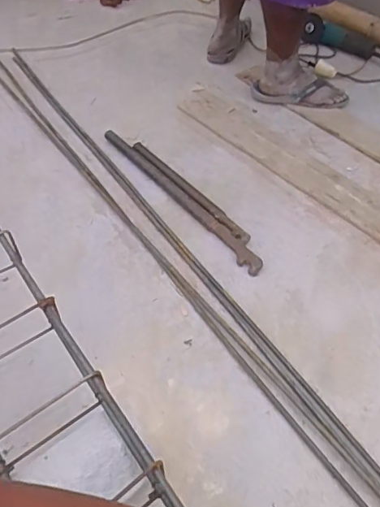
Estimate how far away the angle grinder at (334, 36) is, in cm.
156.2
